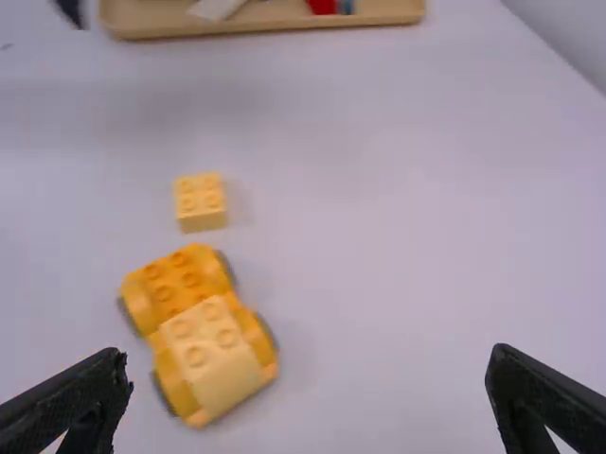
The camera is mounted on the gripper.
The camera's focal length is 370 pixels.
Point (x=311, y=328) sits 22.8 cm from the camera.
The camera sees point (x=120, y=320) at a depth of 22.2 cm.
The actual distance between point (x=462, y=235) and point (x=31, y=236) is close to 30.4 cm.
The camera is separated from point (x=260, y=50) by 39.6 cm.
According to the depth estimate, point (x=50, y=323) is 21.7 cm from the camera.
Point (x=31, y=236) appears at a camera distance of 24.8 cm.
